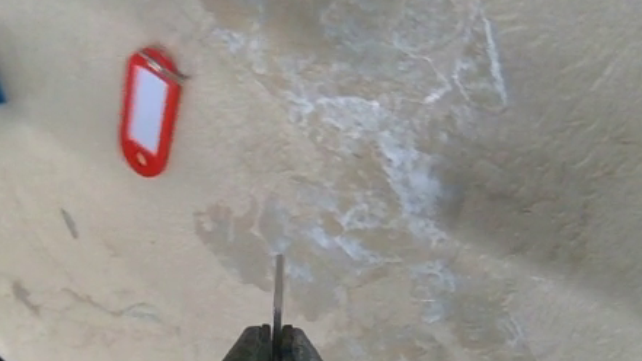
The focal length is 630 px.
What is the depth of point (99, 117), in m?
0.238
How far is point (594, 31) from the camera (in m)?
0.134
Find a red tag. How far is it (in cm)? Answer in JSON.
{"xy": [155, 80], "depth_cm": 20.9}
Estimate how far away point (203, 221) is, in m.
0.230
